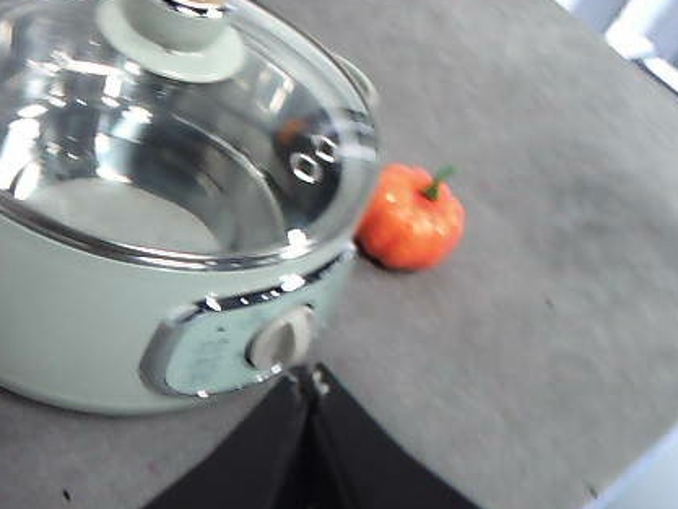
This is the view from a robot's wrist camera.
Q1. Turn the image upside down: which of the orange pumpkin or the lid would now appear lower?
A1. the lid

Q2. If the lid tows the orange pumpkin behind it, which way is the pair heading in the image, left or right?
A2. left

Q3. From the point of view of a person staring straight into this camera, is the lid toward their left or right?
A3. right

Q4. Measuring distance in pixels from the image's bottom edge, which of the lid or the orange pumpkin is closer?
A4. the orange pumpkin

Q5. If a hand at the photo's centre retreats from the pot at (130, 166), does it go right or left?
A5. right

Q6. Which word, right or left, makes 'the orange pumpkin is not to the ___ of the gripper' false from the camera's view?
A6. right

